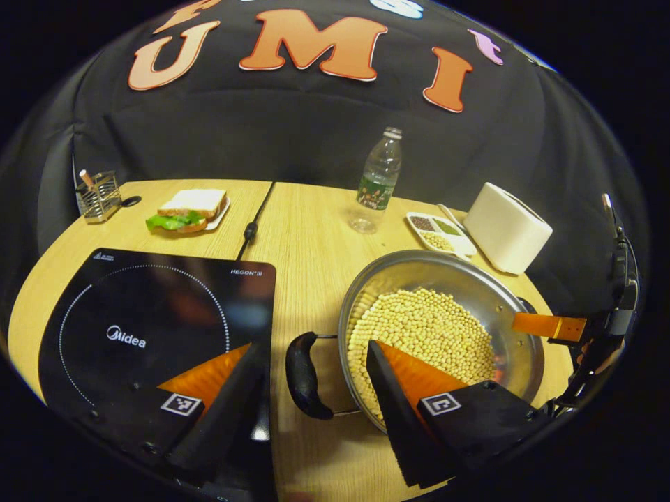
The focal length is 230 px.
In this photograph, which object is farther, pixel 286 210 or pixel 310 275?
pixel 286 210

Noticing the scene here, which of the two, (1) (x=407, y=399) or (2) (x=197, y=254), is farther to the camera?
(2) (x=197, y=254)

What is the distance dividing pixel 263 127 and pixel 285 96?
4.69 inches

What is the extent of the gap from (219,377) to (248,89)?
66.2 centimetres

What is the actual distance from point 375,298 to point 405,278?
0.053 meters

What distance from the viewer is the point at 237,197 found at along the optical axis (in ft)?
1.523

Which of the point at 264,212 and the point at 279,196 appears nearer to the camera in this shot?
the point at 264,212

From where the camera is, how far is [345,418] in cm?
15.4

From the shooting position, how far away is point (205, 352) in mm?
142

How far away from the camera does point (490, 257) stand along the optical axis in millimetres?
428

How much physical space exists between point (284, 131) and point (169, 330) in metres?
0.582

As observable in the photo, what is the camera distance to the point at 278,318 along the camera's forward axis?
0.240 m

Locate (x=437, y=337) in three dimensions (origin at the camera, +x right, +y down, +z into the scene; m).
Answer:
(0.130, 0.120, 0.237)

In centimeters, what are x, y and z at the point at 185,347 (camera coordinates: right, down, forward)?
(-12.1, 9.2, 13.8)

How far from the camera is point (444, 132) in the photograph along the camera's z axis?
51.4cm

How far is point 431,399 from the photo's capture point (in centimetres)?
7.2

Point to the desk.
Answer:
(311, 237)

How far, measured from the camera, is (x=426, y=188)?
66.8 cm
